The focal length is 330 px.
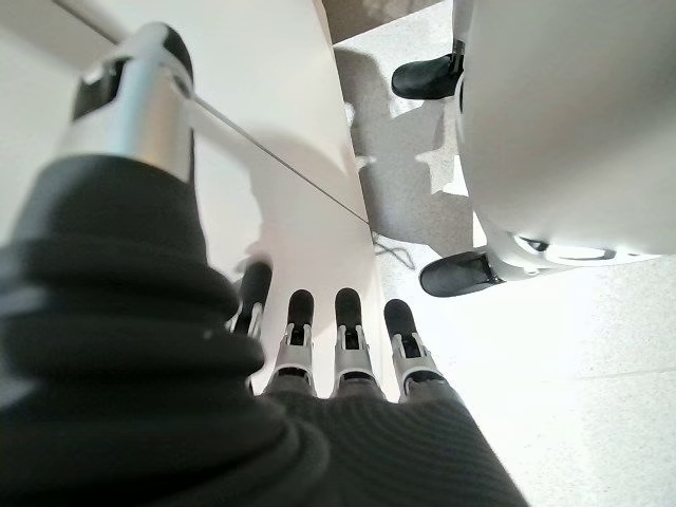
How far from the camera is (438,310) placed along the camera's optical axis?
0.548m

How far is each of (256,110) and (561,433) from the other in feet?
1.935

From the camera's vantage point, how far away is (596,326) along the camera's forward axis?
49.3cm

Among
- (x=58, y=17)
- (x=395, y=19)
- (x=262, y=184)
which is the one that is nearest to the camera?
(x=58, y=17)

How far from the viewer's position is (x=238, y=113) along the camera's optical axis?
187 millimetres

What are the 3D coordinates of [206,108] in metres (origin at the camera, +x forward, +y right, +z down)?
(0.155, -0.050, -0.058)

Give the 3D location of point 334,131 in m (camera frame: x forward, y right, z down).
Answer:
(0.442, 0.025, -0.137)

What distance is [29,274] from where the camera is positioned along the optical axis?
0.046 meters

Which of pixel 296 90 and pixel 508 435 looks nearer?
pixel 296 90

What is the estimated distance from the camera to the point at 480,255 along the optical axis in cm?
53.4

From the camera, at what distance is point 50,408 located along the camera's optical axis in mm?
43

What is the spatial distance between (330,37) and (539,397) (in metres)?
0.674

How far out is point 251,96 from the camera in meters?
0.210

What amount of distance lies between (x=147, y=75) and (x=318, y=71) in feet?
1.291

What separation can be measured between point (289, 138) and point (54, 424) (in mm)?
243

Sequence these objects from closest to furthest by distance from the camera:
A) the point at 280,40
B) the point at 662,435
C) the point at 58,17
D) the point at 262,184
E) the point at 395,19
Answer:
1. the point at 58,17
2. the point at 262,184
3. the point at 280,40
4. the point at 662,435
5. the point at 395,19

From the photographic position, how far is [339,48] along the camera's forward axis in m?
0.658

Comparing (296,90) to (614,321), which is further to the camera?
(614,321)

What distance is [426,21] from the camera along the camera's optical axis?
24.16 inches

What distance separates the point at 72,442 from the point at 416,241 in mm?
568

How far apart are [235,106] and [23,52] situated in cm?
10.9

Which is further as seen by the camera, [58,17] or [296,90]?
[296,90]

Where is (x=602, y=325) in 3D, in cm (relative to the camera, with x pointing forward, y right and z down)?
(49.2, 41.3, 13.2)
